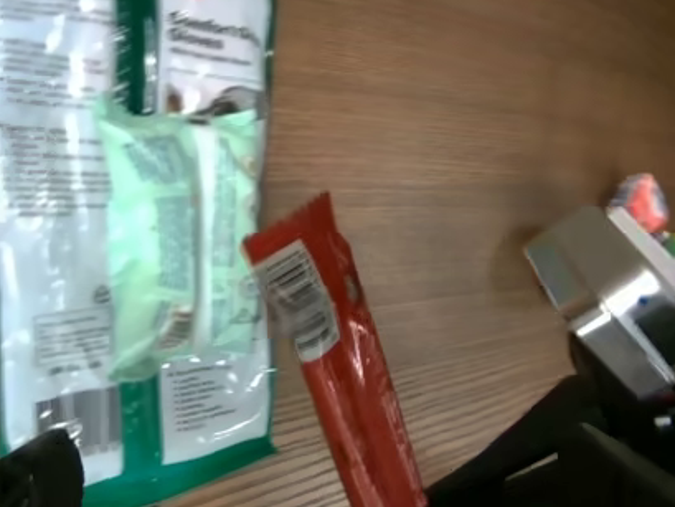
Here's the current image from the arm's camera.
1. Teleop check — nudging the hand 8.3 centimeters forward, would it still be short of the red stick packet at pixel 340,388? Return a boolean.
False
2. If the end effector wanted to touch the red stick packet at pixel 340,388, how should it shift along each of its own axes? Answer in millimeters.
7 millimeters to the right, 33 millimeters down, 60 millimeters forward
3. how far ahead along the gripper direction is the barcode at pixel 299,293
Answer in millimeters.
63 millimeters
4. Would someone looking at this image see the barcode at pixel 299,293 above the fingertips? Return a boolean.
True
